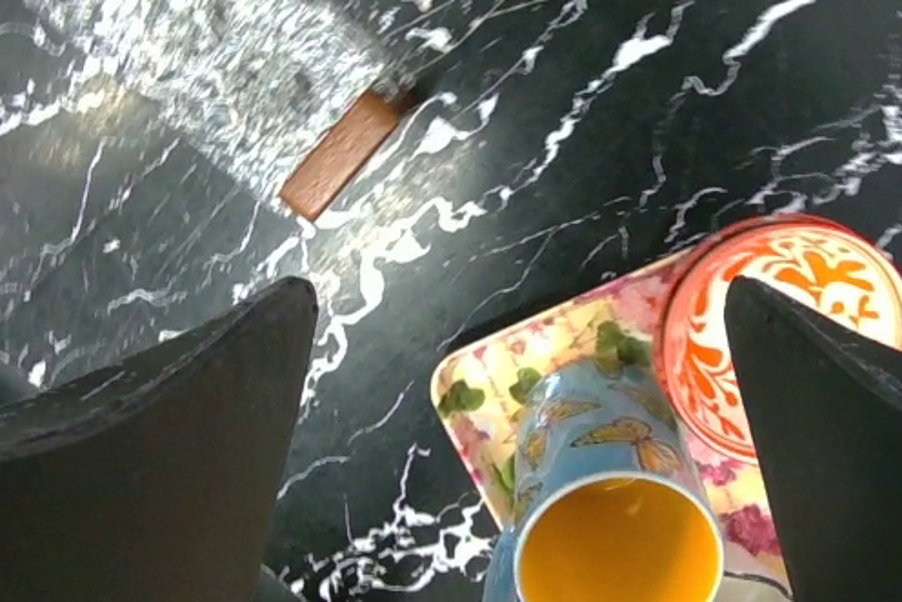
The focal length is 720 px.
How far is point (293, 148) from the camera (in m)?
0.30
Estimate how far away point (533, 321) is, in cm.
37.2
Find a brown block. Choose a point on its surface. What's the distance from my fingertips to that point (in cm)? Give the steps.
Where the fingertips would meet: at (522, 295), depth ≈ 14.9 cm
Brown block: at (368, 122), depth ≈ 28.3 cm
Ahead = object depth - fingertip depth = 28.3 - 14.9 = 13.4 cm
Right of the fingertips ≈ -6.3 cm
Down from the fingertips ≈ -5.1 cm
Distance = √(ahead² + right² + down²) = √(13.4² + (-6.3)² + (-5.1)²) = 15.7 cm
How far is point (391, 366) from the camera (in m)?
0.39
